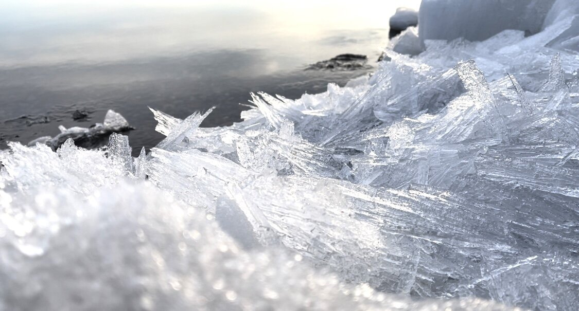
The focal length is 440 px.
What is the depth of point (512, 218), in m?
0.639
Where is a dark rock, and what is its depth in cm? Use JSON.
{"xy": [342, 63], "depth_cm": 276.9}
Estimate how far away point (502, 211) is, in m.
0.641
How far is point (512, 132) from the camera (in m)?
0.716
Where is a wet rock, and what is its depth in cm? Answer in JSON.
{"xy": [88, 133], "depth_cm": 167.4}
